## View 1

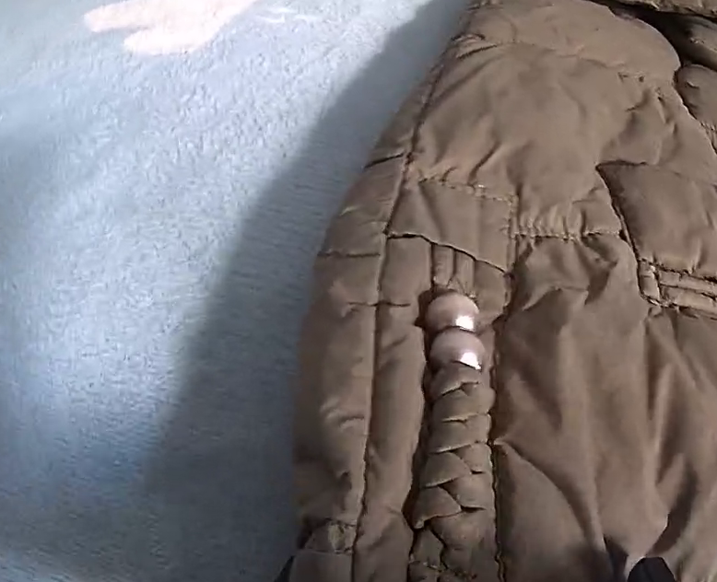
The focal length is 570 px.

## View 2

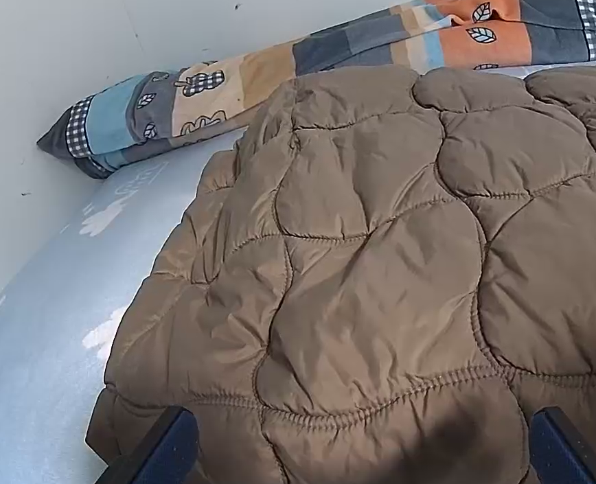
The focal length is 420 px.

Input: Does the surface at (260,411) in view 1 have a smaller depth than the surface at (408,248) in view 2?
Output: yep
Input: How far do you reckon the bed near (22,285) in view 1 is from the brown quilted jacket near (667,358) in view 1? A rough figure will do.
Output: approx. 18cm
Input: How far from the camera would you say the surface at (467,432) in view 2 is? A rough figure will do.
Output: approx. 13cm
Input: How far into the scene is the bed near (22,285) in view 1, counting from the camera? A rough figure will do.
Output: approx. 15cm
